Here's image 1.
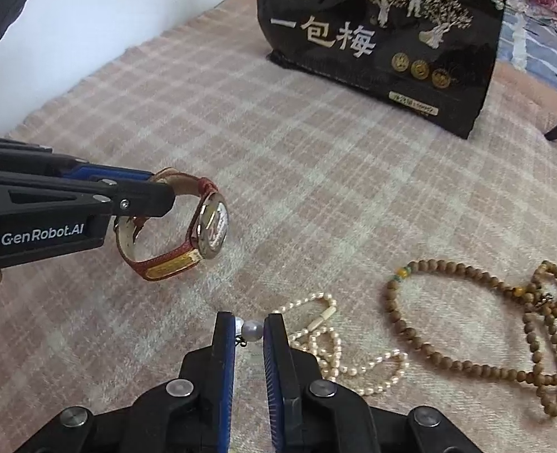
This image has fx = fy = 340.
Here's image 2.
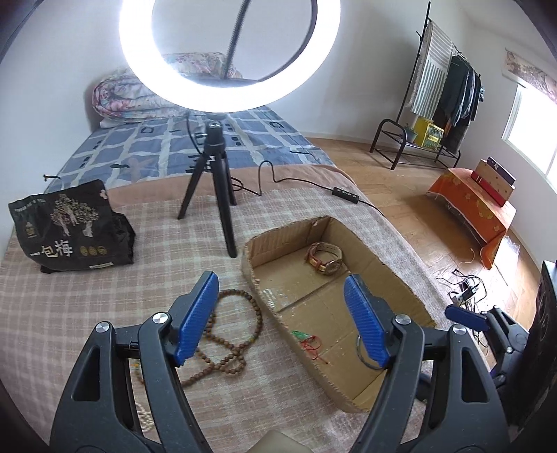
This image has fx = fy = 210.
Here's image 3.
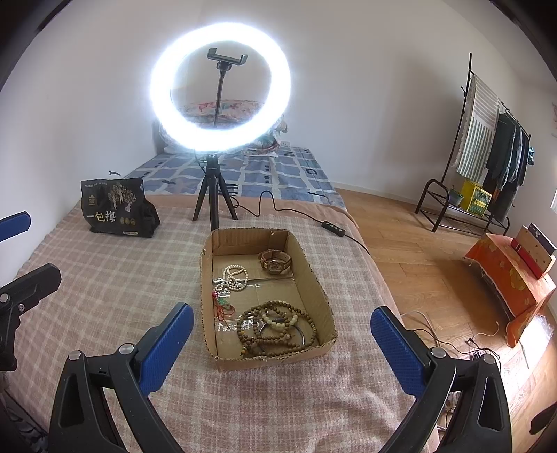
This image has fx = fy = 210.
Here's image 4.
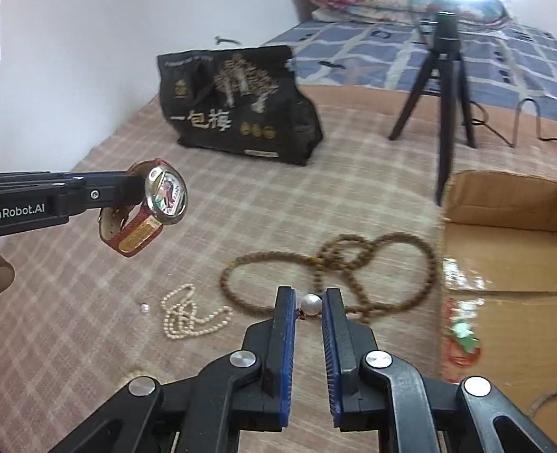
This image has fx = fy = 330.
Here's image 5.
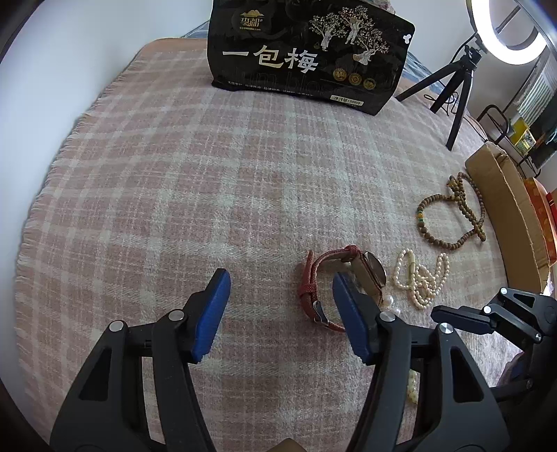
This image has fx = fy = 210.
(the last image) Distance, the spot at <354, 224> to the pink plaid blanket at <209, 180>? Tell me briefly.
Estimated: 12.3 cm.
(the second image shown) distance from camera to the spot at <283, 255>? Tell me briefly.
Roughly 34.2 cm.
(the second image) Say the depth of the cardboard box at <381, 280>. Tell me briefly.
It's 29.3 cm away.
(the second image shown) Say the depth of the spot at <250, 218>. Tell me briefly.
It's about 40.9 cm away.
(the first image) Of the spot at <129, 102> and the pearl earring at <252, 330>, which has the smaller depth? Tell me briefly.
The pearl earring at <252, 330>, I think.
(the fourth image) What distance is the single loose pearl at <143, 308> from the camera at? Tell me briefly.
It's 29.1 cm away.
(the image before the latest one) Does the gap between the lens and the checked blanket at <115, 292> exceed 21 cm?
Yes.
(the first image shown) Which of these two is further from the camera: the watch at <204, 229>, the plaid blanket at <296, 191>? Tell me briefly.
The farther one is the plaid blanket.
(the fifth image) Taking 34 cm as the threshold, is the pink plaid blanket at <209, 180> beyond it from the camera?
No.
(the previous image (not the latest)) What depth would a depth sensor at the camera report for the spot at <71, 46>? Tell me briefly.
The spot at <71, 46> sits about 43.9 cm away.
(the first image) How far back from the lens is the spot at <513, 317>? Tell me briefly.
16.6 cm from the camera.
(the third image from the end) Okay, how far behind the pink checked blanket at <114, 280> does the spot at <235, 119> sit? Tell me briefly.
68.1 cm.
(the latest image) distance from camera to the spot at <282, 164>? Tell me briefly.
Somewhere near 18.4 cm.
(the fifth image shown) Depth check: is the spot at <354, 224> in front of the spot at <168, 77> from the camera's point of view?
Yes.
